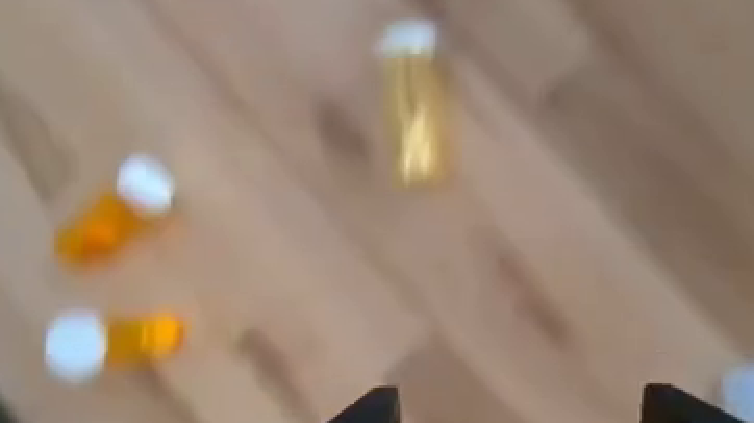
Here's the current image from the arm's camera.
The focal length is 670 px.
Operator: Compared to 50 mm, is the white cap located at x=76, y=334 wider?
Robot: No
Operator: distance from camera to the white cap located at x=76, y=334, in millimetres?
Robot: 288
